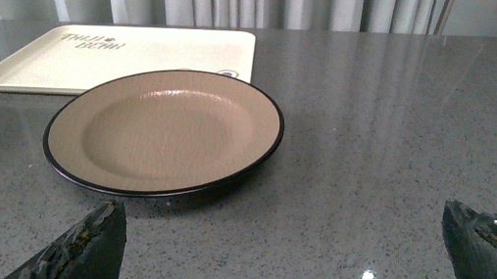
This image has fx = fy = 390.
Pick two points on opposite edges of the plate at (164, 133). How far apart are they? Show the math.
Actual span ≈ 21.1 cm
Edge pixels: (44, 133), (282, 133)
Span in the image = 282 - 44 = 238 px
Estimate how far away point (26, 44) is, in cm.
68.1
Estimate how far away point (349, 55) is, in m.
0.670
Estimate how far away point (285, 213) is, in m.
0.330
